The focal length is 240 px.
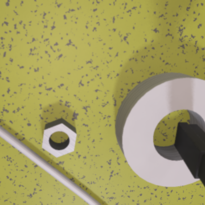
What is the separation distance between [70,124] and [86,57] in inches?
1.66

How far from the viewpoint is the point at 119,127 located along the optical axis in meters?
0.144

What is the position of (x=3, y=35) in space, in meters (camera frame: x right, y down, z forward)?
(-0.055, -0.038, 0.129)

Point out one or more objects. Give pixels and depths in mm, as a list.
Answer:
- nut (61,146): 147 mm

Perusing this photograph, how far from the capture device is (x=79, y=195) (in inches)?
6.28

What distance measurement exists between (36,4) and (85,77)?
0.159 ft

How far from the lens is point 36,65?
0.137 meters

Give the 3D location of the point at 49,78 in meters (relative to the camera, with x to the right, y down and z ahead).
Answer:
(-0.031, -0.014, 0.140)

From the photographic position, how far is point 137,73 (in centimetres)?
14.8

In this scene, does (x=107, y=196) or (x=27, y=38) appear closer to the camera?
(x=27, y=38)

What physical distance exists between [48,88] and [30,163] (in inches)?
2.01

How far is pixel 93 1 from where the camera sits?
133 mm

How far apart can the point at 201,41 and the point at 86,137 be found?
0.299 feet

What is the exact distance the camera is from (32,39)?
132 mm

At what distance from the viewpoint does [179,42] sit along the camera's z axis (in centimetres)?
14.7

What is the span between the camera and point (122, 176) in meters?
0.167
